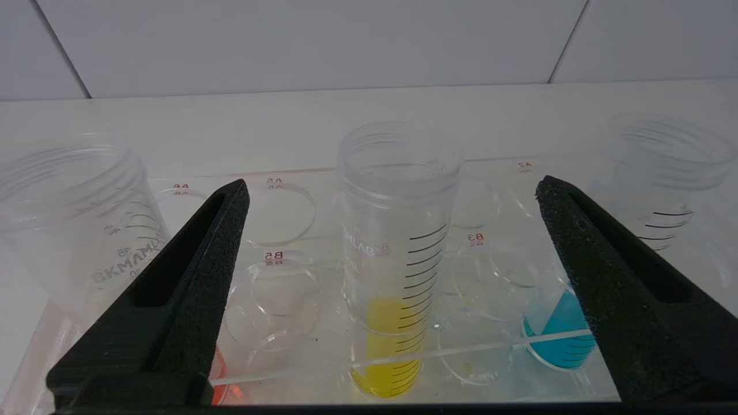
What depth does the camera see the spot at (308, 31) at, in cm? 29.4
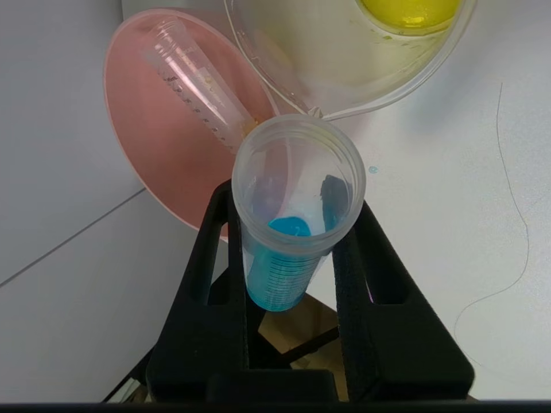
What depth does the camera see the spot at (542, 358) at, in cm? 27.0
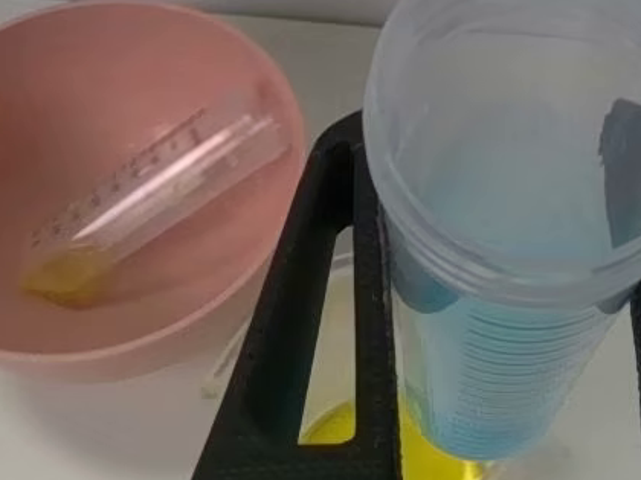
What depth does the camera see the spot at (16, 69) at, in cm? 38.5
